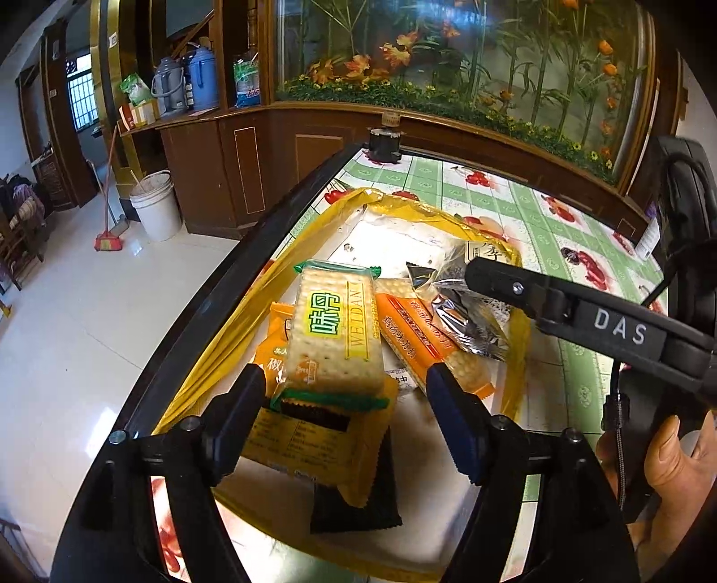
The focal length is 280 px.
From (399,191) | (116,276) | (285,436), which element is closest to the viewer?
(285,436)

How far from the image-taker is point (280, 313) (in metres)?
0.18

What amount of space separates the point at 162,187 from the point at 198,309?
1.55m

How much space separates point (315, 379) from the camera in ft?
0.38

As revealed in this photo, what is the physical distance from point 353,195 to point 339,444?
223mm

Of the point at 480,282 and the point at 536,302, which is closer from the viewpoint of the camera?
the point at 536,302

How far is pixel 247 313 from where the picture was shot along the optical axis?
0.568 ft

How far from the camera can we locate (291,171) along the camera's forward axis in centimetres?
125.0

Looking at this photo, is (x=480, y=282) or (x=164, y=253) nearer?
(x=480, y=282)

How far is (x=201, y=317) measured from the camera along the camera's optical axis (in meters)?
0.21

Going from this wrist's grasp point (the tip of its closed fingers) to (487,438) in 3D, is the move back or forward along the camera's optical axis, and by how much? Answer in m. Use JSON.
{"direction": "back", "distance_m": 0.065}

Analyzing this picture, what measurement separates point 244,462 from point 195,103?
5.091 ft

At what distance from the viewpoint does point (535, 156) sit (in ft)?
2.85

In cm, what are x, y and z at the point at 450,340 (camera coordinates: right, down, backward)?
(7.3, 3.2, -17.9)

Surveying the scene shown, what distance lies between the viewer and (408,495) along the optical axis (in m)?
0.13

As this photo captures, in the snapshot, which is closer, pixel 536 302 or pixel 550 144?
pixel 536 302

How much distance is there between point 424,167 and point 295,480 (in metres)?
0.50

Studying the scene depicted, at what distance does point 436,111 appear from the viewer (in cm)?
93.2

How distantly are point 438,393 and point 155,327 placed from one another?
1.32 meters

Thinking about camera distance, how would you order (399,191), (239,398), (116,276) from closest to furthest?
1. (239,398)
2. (399,191)
3. (116,276)

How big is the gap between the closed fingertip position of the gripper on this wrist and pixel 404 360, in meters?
0.06

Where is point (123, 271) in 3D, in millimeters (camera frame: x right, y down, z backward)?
(-1351, -135, -1279)

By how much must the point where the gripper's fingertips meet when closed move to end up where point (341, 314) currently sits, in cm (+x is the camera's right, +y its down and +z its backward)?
(-0.2, -2.4, -1.7)

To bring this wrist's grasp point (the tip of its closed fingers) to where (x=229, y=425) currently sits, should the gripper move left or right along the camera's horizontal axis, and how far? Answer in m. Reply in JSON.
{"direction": "left", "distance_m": 0.036}

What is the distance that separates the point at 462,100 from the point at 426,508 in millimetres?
1289

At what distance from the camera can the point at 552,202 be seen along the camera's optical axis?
425mm

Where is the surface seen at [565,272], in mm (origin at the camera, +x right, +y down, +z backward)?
(299, -30, -286)
